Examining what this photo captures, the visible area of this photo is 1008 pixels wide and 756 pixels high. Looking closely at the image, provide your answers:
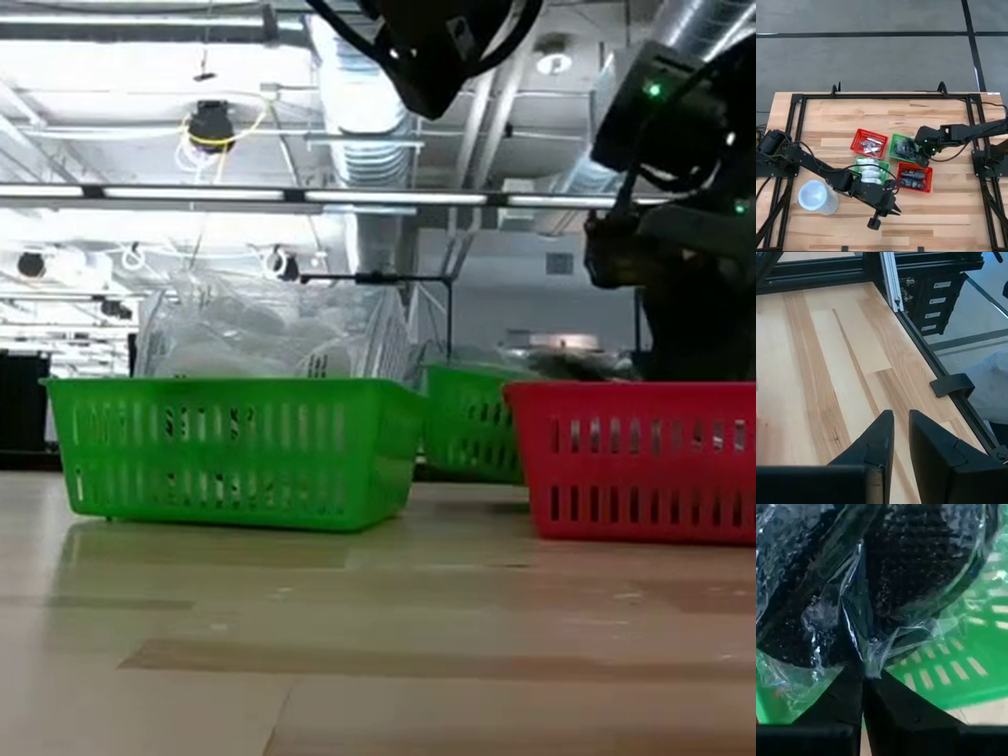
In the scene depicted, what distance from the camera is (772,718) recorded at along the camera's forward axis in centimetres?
10.1

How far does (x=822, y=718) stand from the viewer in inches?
2.36

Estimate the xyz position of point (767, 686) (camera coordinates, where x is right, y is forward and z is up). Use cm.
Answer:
(-4.7, 10.3, -2.3)

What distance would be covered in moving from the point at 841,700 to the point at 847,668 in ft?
0.09

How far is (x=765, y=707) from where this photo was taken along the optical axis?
3.94 inches

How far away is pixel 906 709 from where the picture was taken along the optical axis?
68 mm

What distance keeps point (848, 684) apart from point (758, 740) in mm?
48

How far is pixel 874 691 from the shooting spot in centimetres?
8.2

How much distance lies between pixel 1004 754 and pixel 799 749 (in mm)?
28

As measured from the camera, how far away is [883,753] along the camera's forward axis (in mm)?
75

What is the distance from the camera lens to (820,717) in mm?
60

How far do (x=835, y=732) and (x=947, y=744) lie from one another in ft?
0.06

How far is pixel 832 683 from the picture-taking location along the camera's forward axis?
0.266 ft

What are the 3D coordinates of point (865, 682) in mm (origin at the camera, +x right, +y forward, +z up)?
(-6, 87, -17)

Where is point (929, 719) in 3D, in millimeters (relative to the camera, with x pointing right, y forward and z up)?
(11, 64, -21)

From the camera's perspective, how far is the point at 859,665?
9.9 centimetres

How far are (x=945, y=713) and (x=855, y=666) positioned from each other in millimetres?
39
